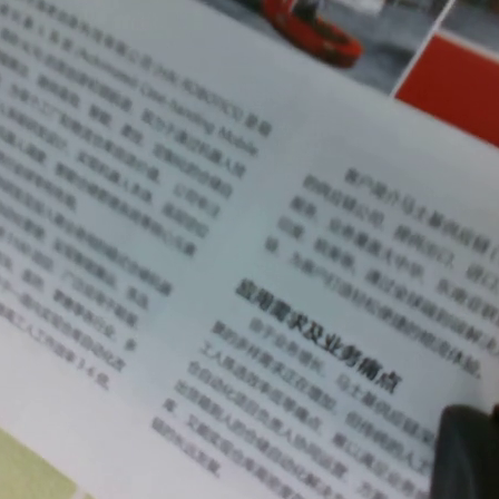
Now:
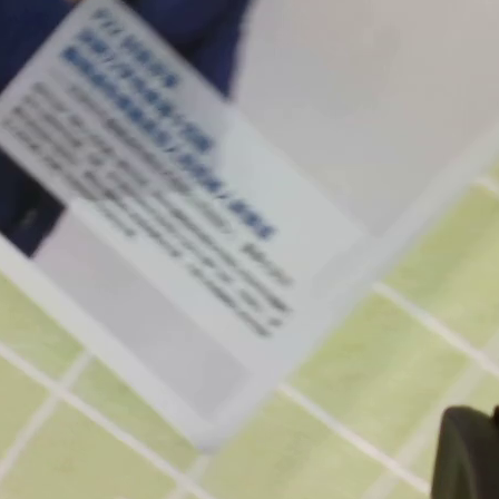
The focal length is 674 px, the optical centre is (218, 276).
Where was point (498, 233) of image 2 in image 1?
out of view
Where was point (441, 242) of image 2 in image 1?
out of view
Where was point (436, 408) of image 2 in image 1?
out of view
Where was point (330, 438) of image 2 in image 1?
out of view
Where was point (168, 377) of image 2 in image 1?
out of view
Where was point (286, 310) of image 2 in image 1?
out of view
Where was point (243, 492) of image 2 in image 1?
out of view
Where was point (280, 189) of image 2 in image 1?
hidden
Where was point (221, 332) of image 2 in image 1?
out of view
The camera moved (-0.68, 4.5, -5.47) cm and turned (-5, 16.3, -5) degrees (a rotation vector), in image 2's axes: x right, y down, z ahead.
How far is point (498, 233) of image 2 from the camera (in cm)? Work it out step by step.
Same point in image 1: out of view, so can't triangulate
Estimated depth: about 19.6 cm
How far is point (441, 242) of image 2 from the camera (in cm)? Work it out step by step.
Same point in image 1: out of view, so can't triangulate
Estimated depth: about 19.6 cm
